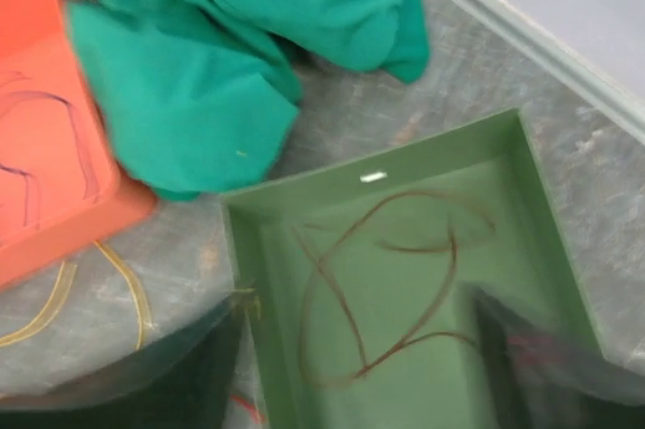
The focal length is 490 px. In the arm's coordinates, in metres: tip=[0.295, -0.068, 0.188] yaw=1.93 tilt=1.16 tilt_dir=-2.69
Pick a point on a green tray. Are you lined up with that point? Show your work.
Green tray: at (466, 215)
Going straight down, the gripper lands at: (415, 332)
Error right in the picture ≈ 0.036 m
Error up in the picture ≈ 0.076 m
Picture right, in the arm's axes = (cos(yaw), sin(yaw)) = (cos(1.93), sin(1.93)) = (-0.352, 0.936)
Picture up, in the arm's axes = (-sin(yaw), cos(yaw)) = (-0.936, -0.352)
Move = error right × picture right + error up × picture up = 0.036 × (-0.352, 0.936) + 0.076 × (-0.936, -0.352) = (-0.084, 0.007) m
Goal = tip + move = (0.295, -0.068) + (-0.084, 0.007) = (0.211, -0.061) m
Distance to move = √((-0.084)² + 0.007²) = 0.084 m
Lined up (within 0.02 m)? 0.084 ≥ 0.02, so no
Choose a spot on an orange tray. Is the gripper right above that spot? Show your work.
Orange tray: at (51, 193)
Going straight down, the gripper lands at: (415, 332)
Error right in the picture ≈ -0.279 m
Error up in the picture ≈ 0.109 m
Picture right, in the arm's axes = (cos(yaw), sin(yaw)) = (cos(1.93), sin(1.93)) = (-0.352, 0.936)
Picture up, in the arm's axes = (-sin(yaw), cos(yaw)) = (-0.936, -0.352)
Move = error right × picture right + error up × picture up = -0.279 × (-0.352, 0.936) + 0.109 × (-0.936, -0.352) = (-0.004, -0.300) m
Goal = tip + move = (0.295, -0.068) + (-0.004, -0.300) = (0.291, -0.368) m
Distance to move = √((-0.004)² + (-0.300)²) = 0.300 m
Lined up (within 0.02 m)? 0.300 ≥ 0.02, so no
